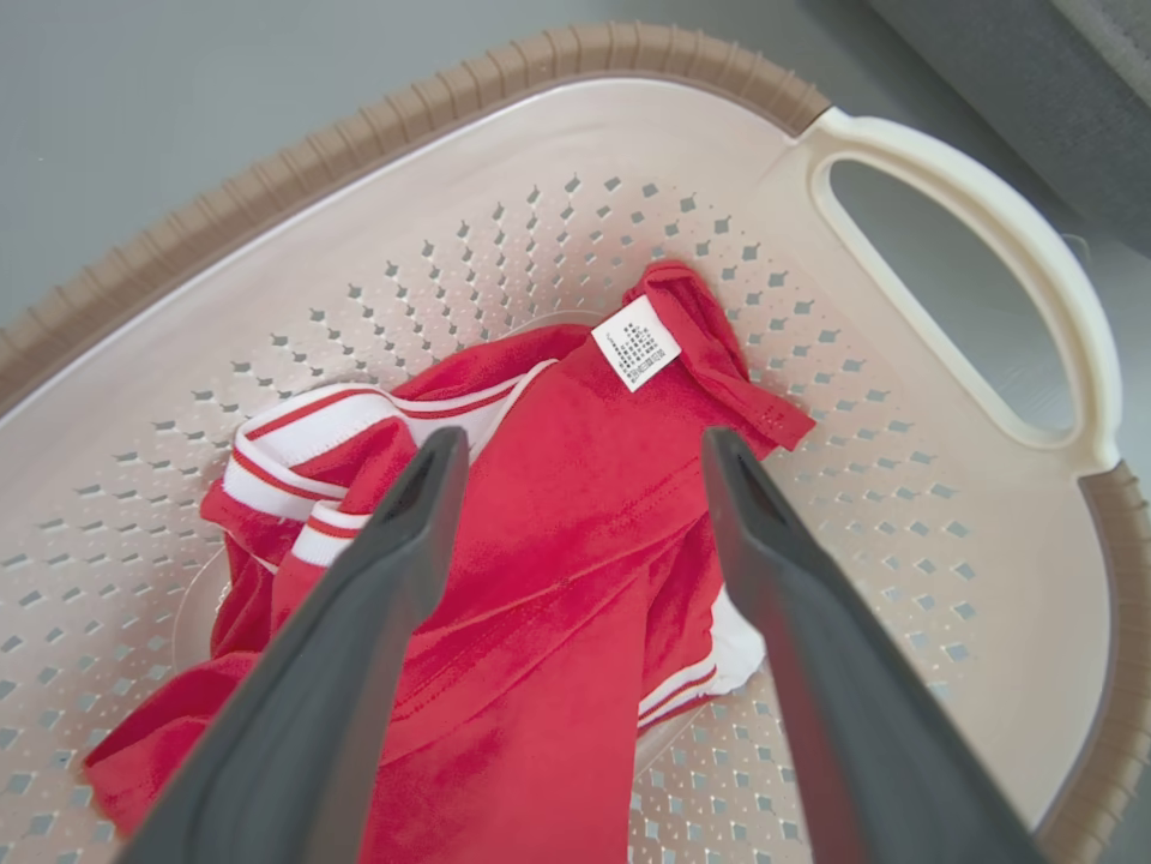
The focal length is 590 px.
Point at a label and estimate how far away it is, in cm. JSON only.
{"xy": [637, 345], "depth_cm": 18.6}
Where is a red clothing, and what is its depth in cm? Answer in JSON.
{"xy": [566, 575], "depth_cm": 17.5}
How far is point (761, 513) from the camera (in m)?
0.09
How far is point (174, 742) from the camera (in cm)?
15.8
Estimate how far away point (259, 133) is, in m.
0.23
